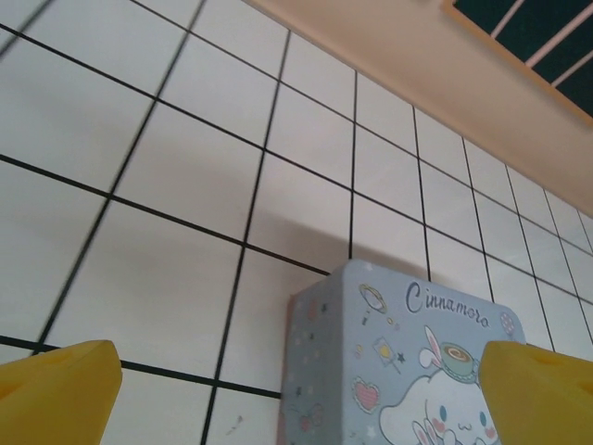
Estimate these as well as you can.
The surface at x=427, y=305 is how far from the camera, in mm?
243 millimetres
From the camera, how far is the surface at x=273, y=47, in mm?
409 millimetres
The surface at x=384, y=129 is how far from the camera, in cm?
45.1 centimetres
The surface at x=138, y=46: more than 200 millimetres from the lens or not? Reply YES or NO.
YES
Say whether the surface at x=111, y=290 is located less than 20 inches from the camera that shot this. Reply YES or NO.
YES
